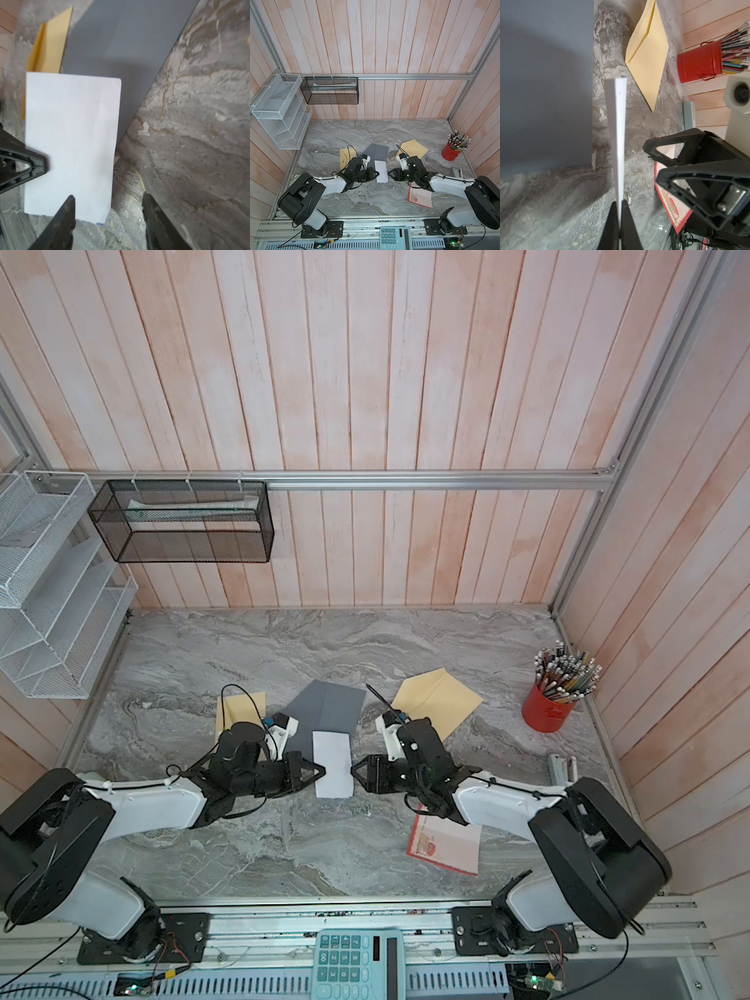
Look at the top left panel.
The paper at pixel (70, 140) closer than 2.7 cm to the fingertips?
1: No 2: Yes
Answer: 1: No
